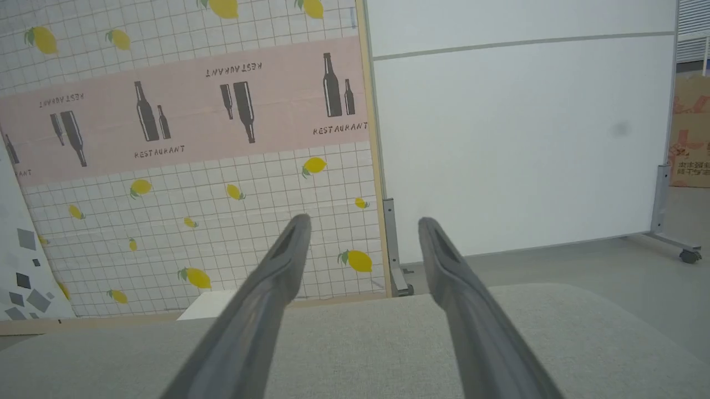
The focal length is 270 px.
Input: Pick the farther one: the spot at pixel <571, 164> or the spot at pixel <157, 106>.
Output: the spot at pixel <571, 164>
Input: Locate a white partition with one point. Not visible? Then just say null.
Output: <515, 138>
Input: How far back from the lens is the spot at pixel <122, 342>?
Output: around 41.5 cm
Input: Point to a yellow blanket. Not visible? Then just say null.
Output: null
